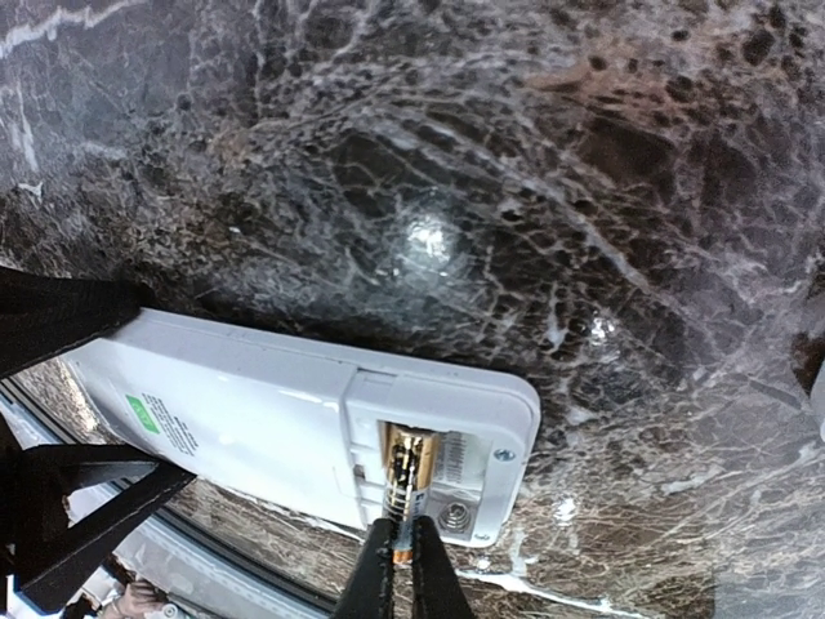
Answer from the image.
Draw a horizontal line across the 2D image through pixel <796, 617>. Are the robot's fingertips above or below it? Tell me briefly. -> In the 2D image, the robot's fingertips are above pixel <796, 617>.
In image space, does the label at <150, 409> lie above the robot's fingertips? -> Yes.
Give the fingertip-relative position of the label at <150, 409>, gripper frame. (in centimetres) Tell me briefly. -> Looks like 6.8 cm left, 1.8 cm up and 2.0 cm forward.
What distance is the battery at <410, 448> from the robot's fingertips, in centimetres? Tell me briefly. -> 2.8 cm away.
